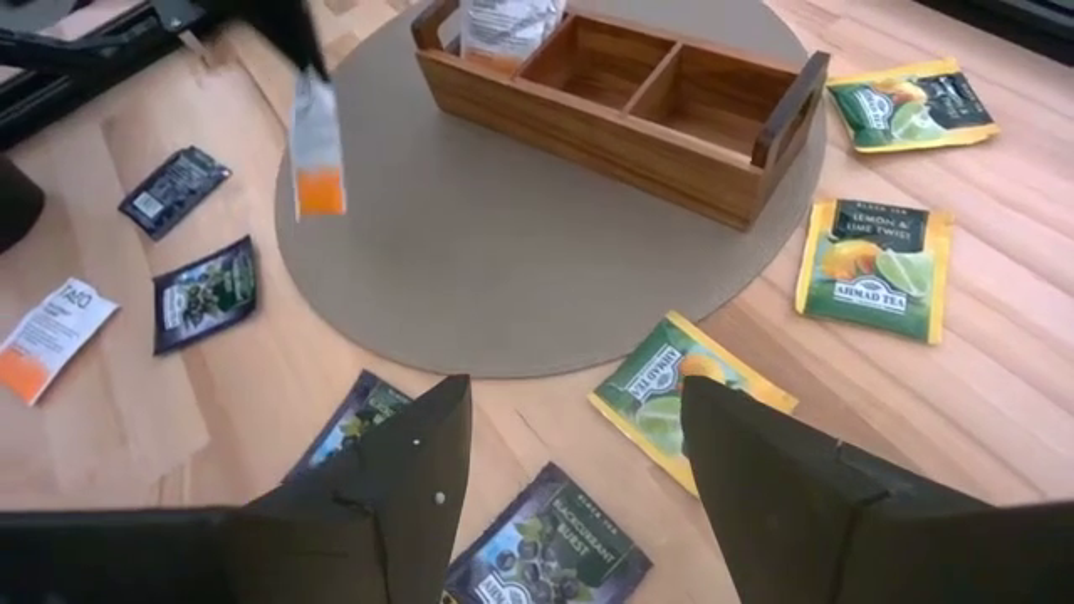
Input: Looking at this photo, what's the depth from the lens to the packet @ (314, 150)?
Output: roughly 11.6 in
